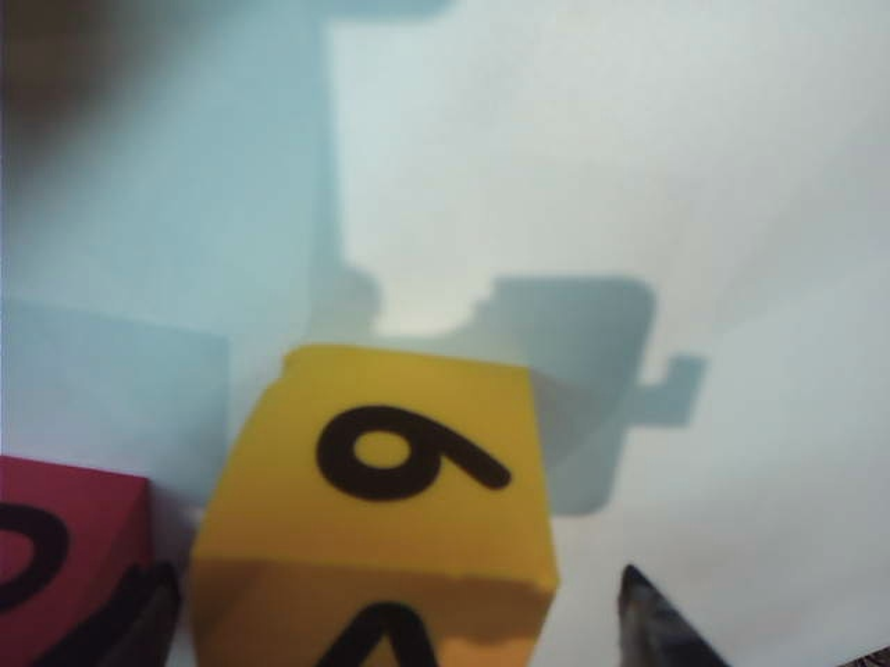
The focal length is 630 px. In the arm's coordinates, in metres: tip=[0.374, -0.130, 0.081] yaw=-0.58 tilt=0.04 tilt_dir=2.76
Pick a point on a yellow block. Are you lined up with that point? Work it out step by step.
Yellow block: at (378, 488)
Where the gripper would land: (395, 587)
Error right in the image ~ -0.003 m
Error up in the image ~ 0.015 m
Image right, in the arm's axes = (cos(yaw), sin(yaw)) = (cos(-0.58), sin(-0.58)) = (0.836, -0.548)
Image up, in the arm's axes = (-sin(yaw), cos(yaw)) = (0.548, 0.836)
Move = error right * image right + error up * image up = -0.003 * (0.836, -0.548) + 0.015 * (0.548, 0.836) = (0.006, 0.014) m
Goal = tip + move = (0.374, -0.130) + (0.006, 0.014) = (0.380, -0.116) m
Distance to move = sqrt(0.006**2 + 0.014**2) = 0.015 m
Lined up (within 0.02 m)? 0.015 < 0.02, so yes
